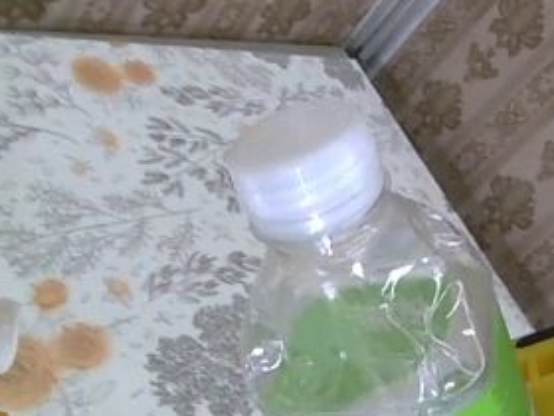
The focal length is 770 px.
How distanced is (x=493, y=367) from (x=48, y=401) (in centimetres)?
34.1

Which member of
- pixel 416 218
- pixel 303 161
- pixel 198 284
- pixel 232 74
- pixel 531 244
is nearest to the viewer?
pixel 303 161

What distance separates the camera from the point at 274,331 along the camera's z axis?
0.18 meters

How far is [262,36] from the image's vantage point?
83.0 cm

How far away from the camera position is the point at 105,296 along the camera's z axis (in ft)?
1.71

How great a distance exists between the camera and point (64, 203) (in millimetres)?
547

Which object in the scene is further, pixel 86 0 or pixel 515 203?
pixel 515 203

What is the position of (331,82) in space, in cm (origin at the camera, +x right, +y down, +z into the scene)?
(5.9, -13.5, 82.3)

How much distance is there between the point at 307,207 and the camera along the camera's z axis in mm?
160

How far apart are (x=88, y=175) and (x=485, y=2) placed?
1.565ft

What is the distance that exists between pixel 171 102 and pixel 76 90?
0.268ft

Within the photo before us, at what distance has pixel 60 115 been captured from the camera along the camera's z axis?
0.59 m

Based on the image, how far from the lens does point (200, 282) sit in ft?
1.85

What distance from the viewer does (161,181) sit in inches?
23.85

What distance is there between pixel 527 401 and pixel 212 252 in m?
0.40

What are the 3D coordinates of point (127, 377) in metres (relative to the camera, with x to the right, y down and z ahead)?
(-0.089, 0.102, 0.492)

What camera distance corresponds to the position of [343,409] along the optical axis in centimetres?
17.7

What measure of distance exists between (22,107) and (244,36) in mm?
297

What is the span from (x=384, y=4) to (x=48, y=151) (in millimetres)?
464

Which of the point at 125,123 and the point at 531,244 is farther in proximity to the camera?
the point at 531,244

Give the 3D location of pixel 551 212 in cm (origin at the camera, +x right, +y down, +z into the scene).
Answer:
(29.0, 0.6, 78.9)

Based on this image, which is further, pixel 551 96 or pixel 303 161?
pixel 551 96

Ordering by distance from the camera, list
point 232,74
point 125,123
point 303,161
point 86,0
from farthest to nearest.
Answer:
point 232,74, point 86,0, point 125,123, point 303,161
